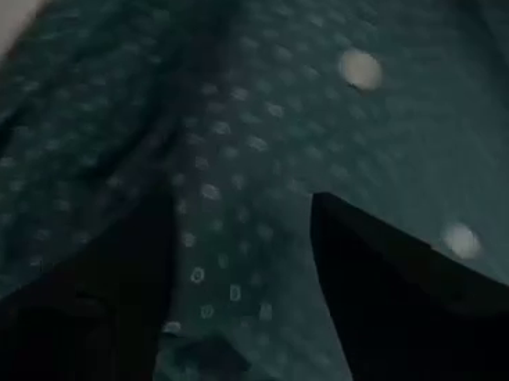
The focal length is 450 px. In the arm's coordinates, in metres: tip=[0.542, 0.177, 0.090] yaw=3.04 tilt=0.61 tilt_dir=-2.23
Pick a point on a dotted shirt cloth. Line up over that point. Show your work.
Dotted shirt cloth: pixel (167, 79)
Going straight down, the gripper lands at: (206, 214)
Gap right in the picture ≈ -0.010 m
Gap up in the picture ≈ 0.046 m
Picture right, in the arm's axes = (cos(yaw), sin(yaw)) = (cos(3.04), sin(3.04)) = (-0.995, 0.101)
Picture up, in the arm's axes = (-sin(yaw), cos(yaw)) = (-0.101, -0.995)
Move = gap right × picture right + gap up × picture up = -0.010 × (-0.995, 0.101) + 0.046 × (-0.101, -0.995) = (0.005, -0.047) m
Goal = tip + move = (0.542, 0.177) + (0.005, -0.047) = (0.547, 0.130) m
Length of the move = √(0.005² + (-0.047)²) = 0.047 m
Lined up before moving (within 0.02 m)? 0.047 ≥ 0.02, so no
